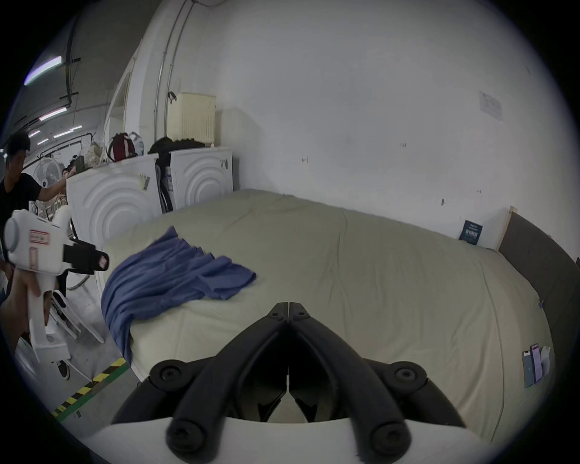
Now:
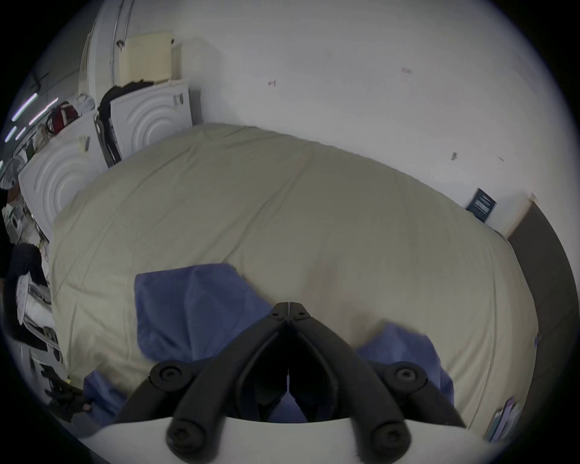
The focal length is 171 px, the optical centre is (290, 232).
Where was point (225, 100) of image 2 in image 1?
[263, 170]
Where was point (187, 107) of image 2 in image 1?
[230, 173]
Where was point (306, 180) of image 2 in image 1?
[350, 235]
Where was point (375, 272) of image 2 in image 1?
[403, 276]
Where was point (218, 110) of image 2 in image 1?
[256, 178]
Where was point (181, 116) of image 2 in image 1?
[225, 180]
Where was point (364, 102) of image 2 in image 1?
[374, 174]
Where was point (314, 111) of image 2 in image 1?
[338, 183]
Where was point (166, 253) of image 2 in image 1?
[284, 275]
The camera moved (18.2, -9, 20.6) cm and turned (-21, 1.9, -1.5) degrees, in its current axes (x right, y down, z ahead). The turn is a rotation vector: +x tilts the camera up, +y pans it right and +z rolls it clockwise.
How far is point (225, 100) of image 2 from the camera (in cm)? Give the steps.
Match in image 1: (263, 170)
Lens distortion: too large to triangulate
Depth ≈ 85.0 cm
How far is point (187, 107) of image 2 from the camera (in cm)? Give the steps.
Match in image 1: (230, 173)
Lens distortion: too large to triangulate
Depth ≈ 82.4 cm
